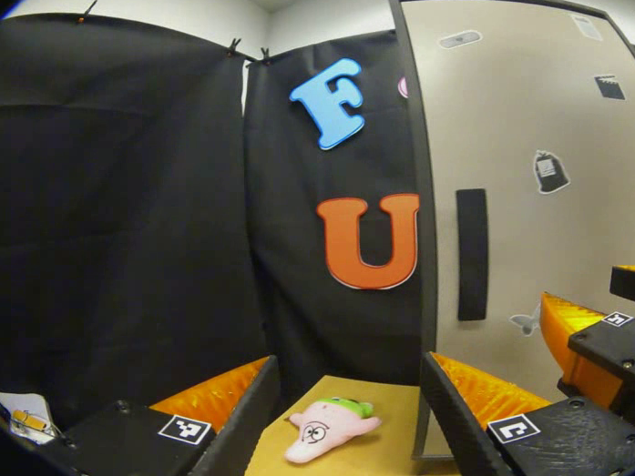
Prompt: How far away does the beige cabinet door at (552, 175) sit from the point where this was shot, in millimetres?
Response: 220 millimetres

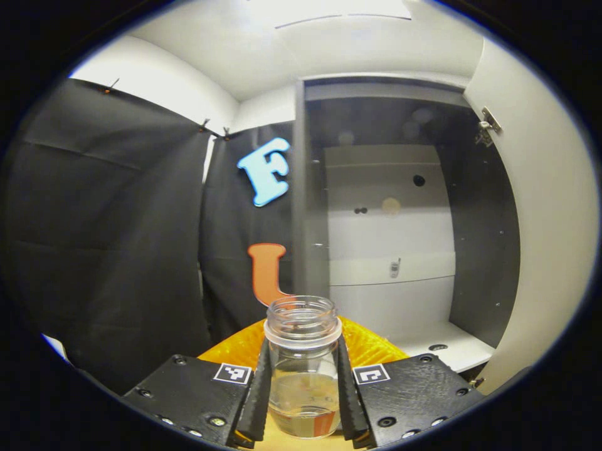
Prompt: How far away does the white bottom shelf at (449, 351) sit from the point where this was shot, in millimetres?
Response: 246 millimetres

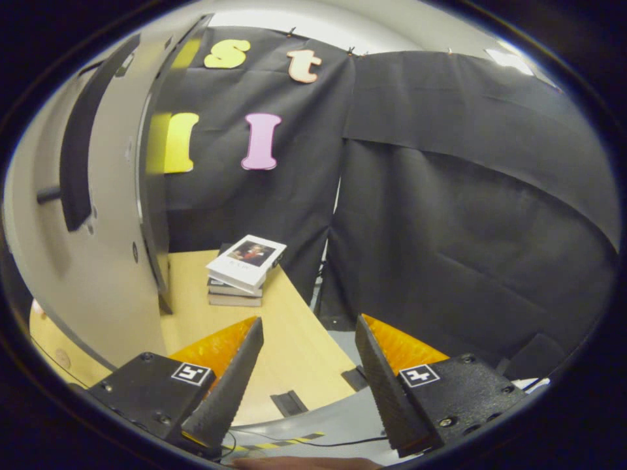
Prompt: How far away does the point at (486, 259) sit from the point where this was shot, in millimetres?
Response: 694 millimetres

